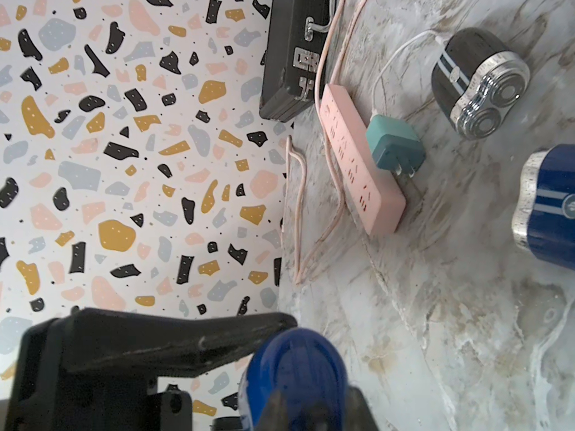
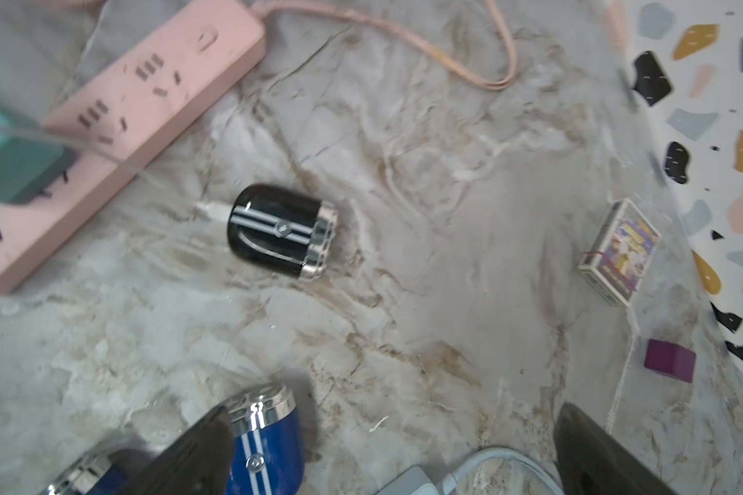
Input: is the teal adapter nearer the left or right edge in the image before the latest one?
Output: right
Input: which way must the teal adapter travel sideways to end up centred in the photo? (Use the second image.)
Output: right
